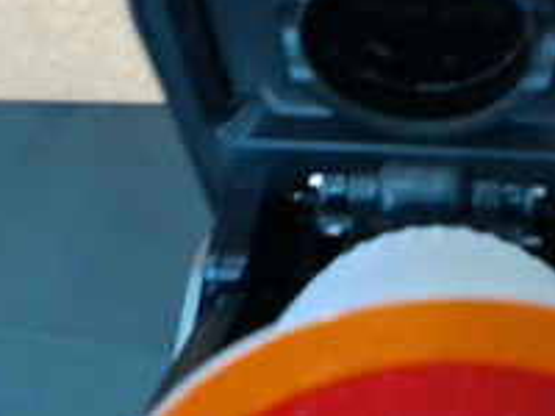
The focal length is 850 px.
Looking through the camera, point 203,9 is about 18.7 cm away.
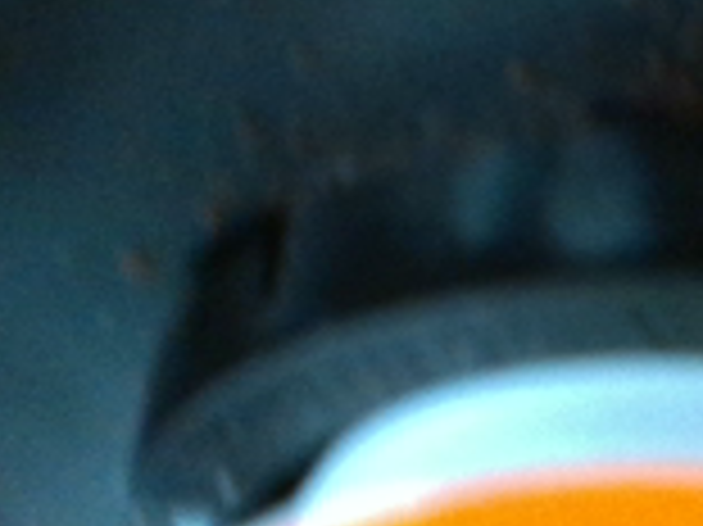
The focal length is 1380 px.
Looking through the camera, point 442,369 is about 6.1 cm away.
